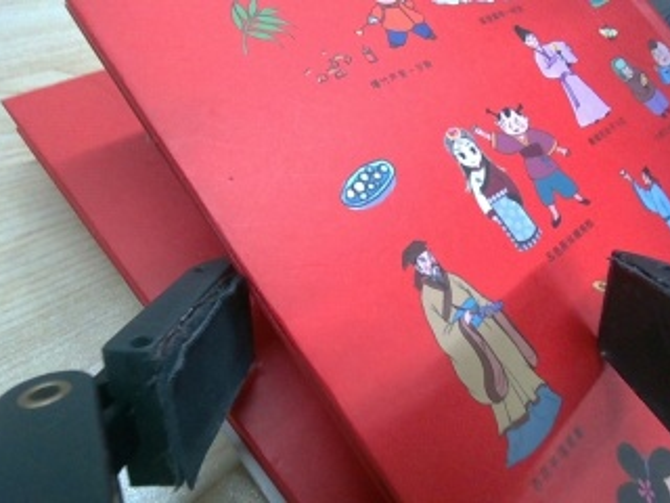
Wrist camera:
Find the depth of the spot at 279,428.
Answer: 9.1 cm
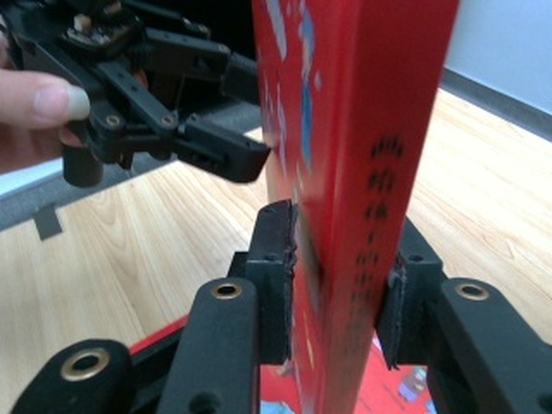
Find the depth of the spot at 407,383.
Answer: 23.6 cm
